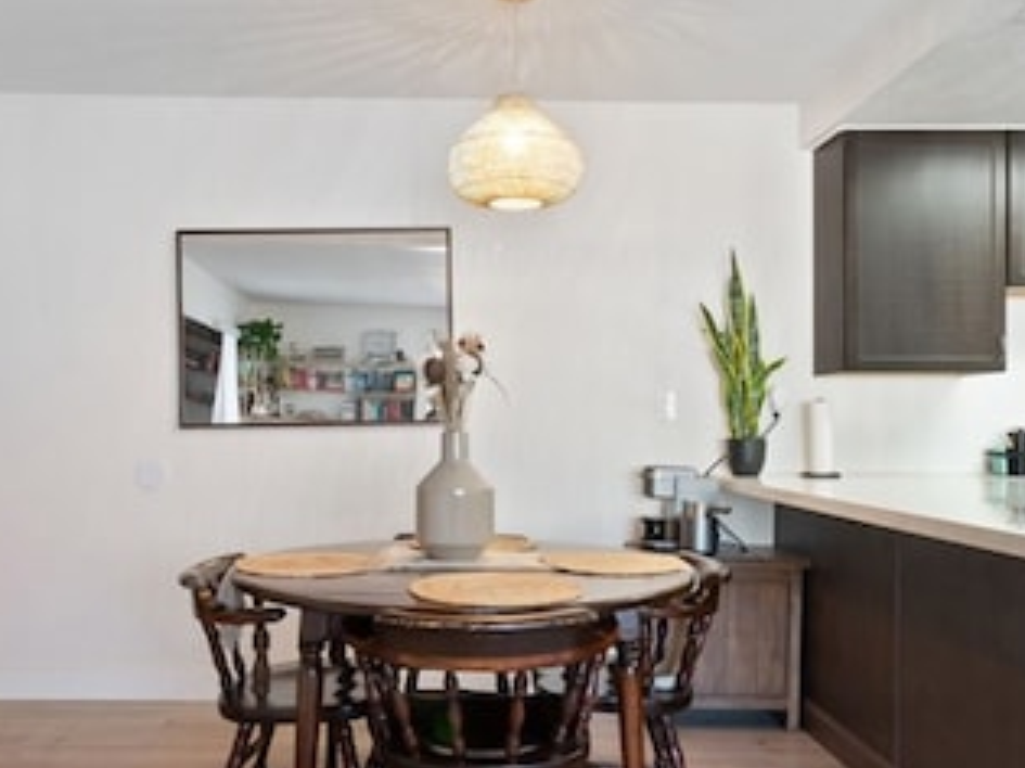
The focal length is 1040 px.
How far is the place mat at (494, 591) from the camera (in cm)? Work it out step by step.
Edges: (408, 590), (581, 590)
True size ≈ 39.2 cm
Size in pixels = 581 - 408 = 173 px
Distance = focal length · true size / size in pixels = 1040 · 39.2 / 173 = 235.7 cm
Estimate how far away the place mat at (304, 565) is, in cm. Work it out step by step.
Edges: (234, 565), (374, 565)
True size ≈ 37.0 cm
Size in pixels = 374 - 234 = 140 px
Distance = focal length · true size / size in pixels = 1040 · 37.0 / 140 = 274.9 cm
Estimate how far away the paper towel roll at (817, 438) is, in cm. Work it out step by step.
Edges: (817, 397), (820, 478)
True size ≈ 32.9 cm
Size in pixels = √((820 - 817)² + (478 - 397)²) = 81 px
Distance = focal length · true size / size in pixels = 1040 · 32.9 / 81 = 422.4 cm
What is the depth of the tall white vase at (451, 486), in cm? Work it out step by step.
Edges: (454, 428), (453, 560)
True size ≈ 36.3 cm
Size in pixels = √((454 - 453)² + (560 - 428)²) = 132 px
Distance = focal length · true size / size in pixels = 1040 · 36.3 / 132 = 286.0 cm
